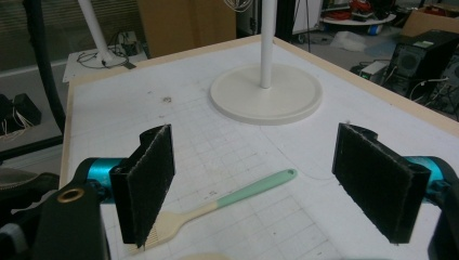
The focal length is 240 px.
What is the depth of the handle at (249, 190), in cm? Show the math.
Real size: about 10.4 cm
Edges: (218, 204), (295, 171)
Size in the image = sqrt((295 - 218)^2 + (204 - 171)^2) = 84 px
Depth = focal length * real size / size in the image = 240 * 10.4 / 84 = 29.7 cm
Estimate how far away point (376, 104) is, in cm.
40.1
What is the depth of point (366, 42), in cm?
234.7
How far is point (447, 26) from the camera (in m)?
1.964
